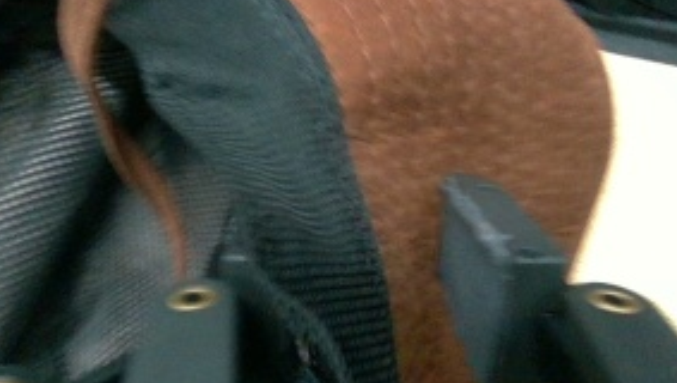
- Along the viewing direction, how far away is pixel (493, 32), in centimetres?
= 9.8
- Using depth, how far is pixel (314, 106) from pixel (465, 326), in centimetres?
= 4.5
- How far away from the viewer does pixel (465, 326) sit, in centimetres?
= 8.7
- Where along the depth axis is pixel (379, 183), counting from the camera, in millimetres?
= 92
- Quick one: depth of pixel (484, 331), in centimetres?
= 8.0
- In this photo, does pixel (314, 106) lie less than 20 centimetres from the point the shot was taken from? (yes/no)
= Yes
